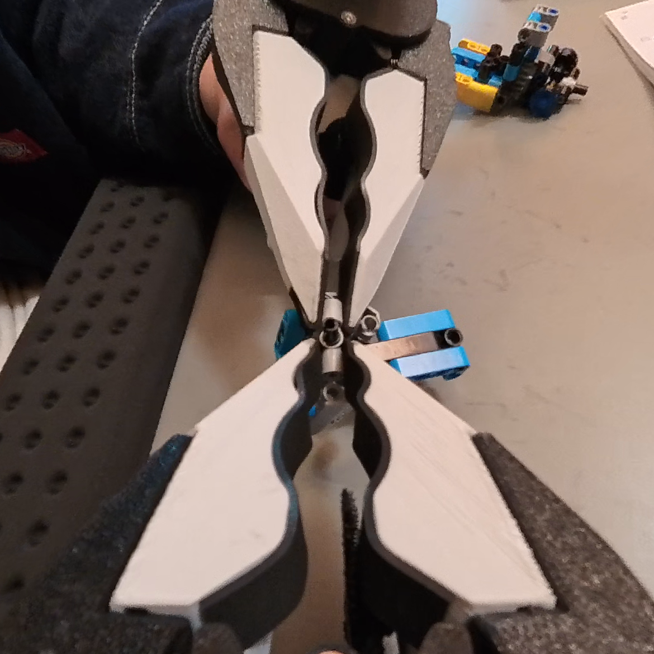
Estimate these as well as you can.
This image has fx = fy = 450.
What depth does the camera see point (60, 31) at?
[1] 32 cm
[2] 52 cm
1
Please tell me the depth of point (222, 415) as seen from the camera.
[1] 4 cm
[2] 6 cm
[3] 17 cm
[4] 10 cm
4
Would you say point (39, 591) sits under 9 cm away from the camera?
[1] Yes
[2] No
1
